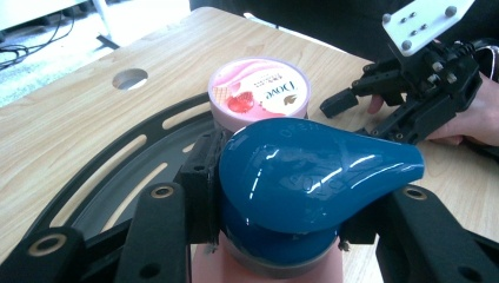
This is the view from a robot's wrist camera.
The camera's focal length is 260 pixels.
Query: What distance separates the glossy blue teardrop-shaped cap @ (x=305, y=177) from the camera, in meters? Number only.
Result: 0.067
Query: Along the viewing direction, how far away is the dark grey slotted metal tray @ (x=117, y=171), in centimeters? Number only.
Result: 25.6
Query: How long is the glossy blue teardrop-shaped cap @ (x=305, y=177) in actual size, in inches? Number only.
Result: 1.8
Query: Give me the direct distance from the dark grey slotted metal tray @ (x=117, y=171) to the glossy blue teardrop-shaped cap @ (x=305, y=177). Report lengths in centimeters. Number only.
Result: 24.1
